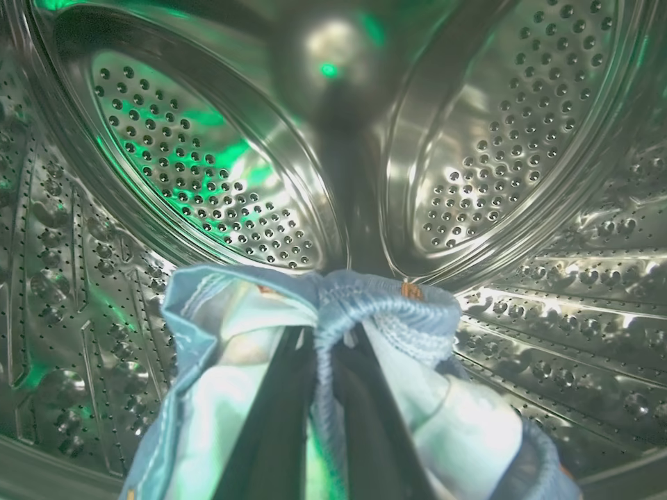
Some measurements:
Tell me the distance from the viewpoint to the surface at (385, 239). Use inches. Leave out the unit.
14.6
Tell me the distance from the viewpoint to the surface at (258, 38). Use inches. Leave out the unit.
10.5
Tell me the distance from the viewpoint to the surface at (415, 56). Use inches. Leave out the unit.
10.8
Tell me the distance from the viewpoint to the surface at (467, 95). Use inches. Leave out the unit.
11.7
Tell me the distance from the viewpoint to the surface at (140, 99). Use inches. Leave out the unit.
11.4
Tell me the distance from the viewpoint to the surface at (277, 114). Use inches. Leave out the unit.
12.0
